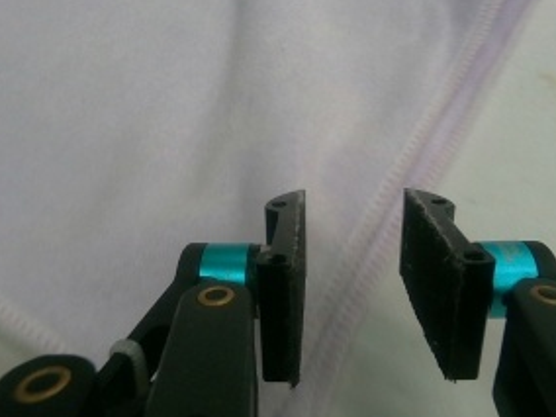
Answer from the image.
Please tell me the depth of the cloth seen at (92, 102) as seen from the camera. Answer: 18.6 cm
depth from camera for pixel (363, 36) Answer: 18.8 cm
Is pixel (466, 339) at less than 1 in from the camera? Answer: No
